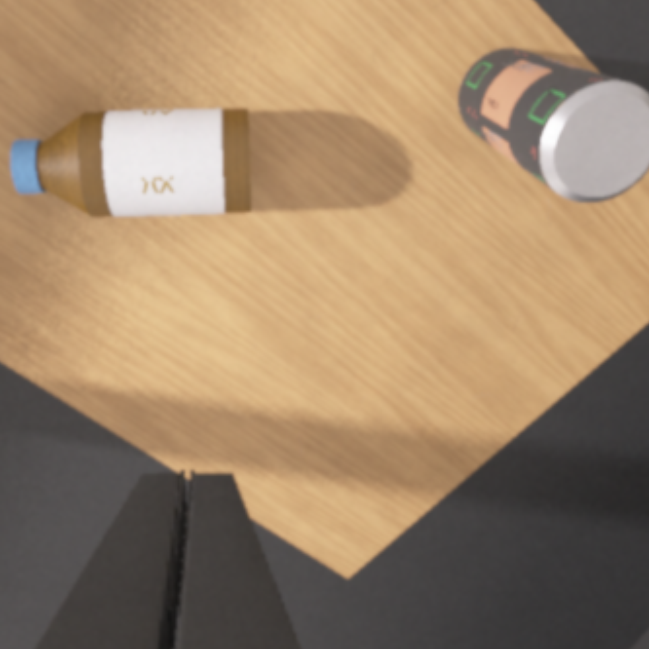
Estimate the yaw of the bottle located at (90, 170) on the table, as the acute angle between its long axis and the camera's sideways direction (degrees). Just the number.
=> 1
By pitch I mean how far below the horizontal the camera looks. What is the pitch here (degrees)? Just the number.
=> 62
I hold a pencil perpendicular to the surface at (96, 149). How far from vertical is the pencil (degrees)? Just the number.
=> 31
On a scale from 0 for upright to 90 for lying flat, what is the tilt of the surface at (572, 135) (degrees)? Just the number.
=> 90
